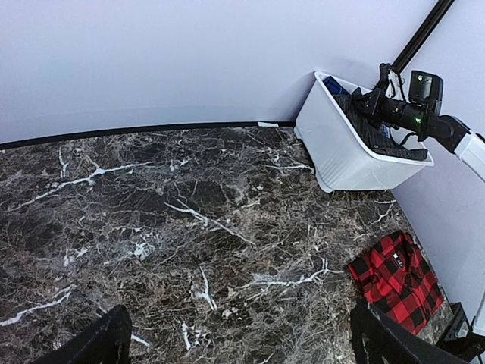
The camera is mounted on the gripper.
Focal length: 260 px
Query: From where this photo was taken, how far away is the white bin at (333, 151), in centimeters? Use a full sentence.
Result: In camera coordinates, the white bin at (333, 151) has a depth of 52.7 cm.
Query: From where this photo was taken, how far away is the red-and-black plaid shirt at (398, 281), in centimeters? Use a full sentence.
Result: In camera coordinates, the red-and-black plaid shirt at (398, 281) has a depth of 45.2 cm.
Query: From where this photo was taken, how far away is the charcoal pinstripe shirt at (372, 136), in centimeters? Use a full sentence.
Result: In camera coordinates, the charcoal pinstripe shirt at (372, 136) has a depth of 51.7 cm.
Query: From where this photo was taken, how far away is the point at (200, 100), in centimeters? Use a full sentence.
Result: In camera coordinates, the point at (200, 100) has a depth of 53.6 cm.
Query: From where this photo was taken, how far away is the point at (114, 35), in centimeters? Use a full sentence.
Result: In camera coordinates, the point at (114, 35) has a depth of 33.4 cm.
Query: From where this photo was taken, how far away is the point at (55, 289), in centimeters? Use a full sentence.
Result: In camera coordinates, the point at (55, 289) has a depth of 28.3 cm.
